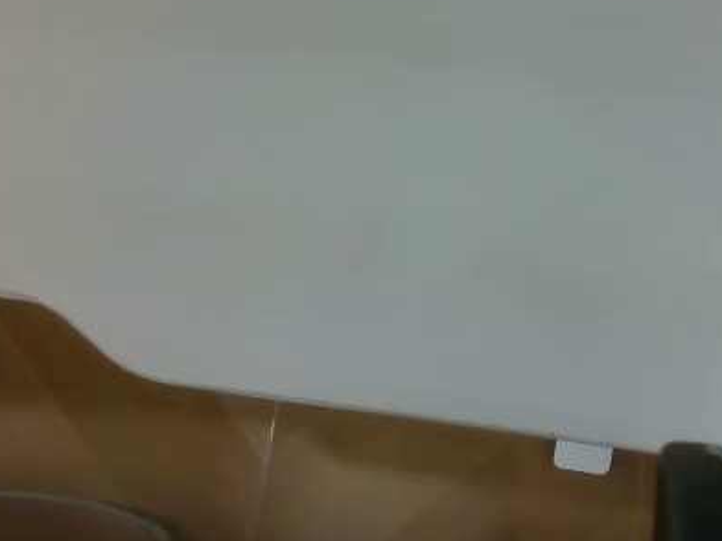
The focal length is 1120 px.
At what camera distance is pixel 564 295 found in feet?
1.42

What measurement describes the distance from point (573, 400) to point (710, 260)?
0.252 feet

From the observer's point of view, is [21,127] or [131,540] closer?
[21,127]

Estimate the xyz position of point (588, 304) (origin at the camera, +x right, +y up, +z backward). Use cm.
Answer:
(8.8, -1.3, -43.1)

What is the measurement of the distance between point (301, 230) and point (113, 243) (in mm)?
73

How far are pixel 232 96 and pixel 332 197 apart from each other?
58 mm

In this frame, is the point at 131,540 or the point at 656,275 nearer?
the point at 656,275

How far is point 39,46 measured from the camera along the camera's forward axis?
45.7 centimetres

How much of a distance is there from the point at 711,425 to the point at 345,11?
0.22 meters

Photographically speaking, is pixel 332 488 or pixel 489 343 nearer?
pixel 489 343

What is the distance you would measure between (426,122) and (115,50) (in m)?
0.13

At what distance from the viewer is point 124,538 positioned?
91.7 cm

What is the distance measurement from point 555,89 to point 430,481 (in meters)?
0.52

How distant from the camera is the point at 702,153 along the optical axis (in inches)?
17.13

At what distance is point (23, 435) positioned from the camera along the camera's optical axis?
92.7cm

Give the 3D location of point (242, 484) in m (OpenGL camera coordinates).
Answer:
(-0.093, -0.170, -0.910)

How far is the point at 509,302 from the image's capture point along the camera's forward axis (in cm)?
43.4

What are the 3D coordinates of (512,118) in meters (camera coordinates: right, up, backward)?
(0.061, 0.061, -0.442)

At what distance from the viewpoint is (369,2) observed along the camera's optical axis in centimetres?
45.2

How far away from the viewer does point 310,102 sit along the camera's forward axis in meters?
0.45

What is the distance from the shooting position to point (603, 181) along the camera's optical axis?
0.44 m
